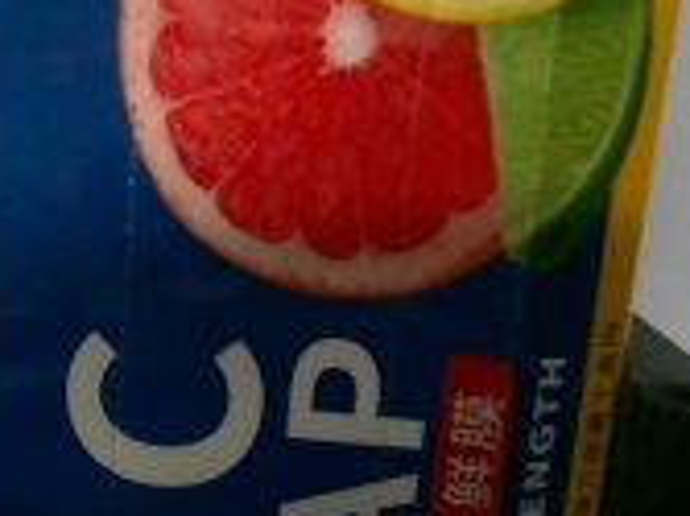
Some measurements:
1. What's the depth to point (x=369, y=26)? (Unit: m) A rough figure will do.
About 0.06 m
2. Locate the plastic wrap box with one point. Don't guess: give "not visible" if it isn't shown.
(x=311, y=381)
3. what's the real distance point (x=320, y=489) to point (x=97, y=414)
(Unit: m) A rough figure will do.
About 0.02 m
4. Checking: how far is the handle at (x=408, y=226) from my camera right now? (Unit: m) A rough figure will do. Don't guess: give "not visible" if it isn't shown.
not visible
